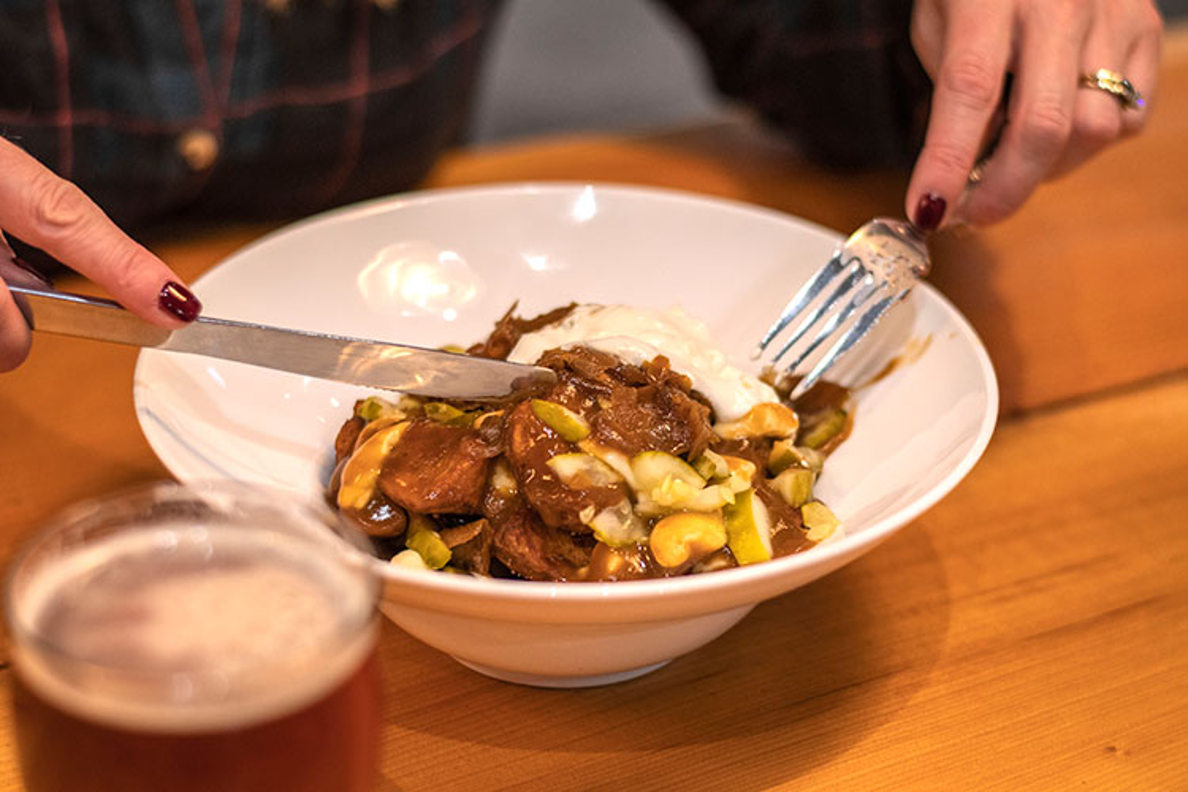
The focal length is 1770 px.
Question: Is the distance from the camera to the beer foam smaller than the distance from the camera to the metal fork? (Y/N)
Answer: Y.

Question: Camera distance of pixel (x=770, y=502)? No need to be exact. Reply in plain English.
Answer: Close to 52 cm.

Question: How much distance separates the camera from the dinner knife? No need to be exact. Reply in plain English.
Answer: Roughly 51 cm.

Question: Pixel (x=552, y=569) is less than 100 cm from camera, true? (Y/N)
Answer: Y.

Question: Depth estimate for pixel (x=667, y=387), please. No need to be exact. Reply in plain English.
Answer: 52 cm from the camera.

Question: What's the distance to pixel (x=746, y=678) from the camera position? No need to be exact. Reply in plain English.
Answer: The camera is 52 cm from pixel (x=746, y=678).

